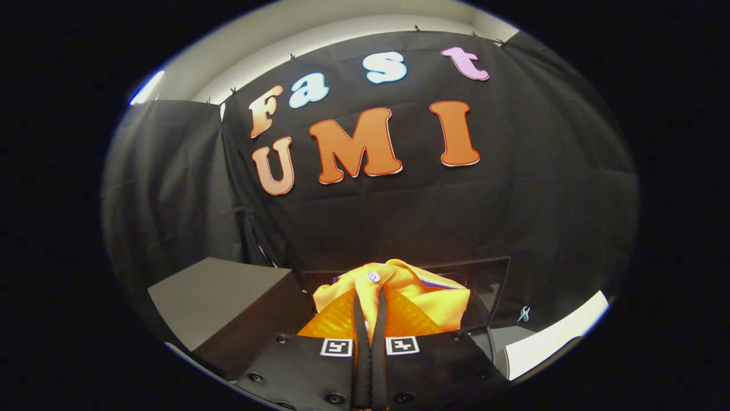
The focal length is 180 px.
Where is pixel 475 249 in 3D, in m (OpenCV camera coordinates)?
(0.502, 0.226, 0.754)

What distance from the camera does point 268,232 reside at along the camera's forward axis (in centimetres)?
105.8

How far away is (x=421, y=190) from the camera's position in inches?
29.74

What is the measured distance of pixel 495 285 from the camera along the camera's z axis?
0.762 m

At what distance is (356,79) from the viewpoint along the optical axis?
0.682 meters

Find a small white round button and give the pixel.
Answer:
(373, 277)

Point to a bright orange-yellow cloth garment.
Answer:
(425, 299)

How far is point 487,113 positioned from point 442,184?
45.5 centimetres

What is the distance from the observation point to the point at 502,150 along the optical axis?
614 millimetres

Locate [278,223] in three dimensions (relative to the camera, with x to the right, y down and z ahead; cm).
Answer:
(-55.9, 10.8, 101.3)

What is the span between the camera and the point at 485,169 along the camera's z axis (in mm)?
660

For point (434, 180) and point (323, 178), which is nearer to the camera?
point (434, 180)

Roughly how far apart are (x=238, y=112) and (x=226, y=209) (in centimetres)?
78.0

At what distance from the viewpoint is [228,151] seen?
88.7 cm

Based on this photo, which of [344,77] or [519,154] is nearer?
[519,154]

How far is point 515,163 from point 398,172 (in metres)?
0.559

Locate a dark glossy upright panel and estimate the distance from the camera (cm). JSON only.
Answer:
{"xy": [485, 279], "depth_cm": 77.3}

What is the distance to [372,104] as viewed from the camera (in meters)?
0.703

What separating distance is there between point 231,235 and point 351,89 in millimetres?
1175
